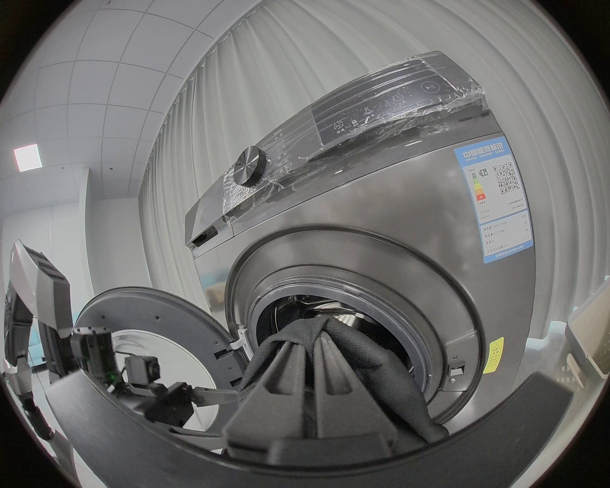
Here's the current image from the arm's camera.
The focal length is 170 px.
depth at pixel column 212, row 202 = 284 millimeters
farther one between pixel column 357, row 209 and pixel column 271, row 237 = Pixel column 271, row 237
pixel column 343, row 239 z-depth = 177 millimeters
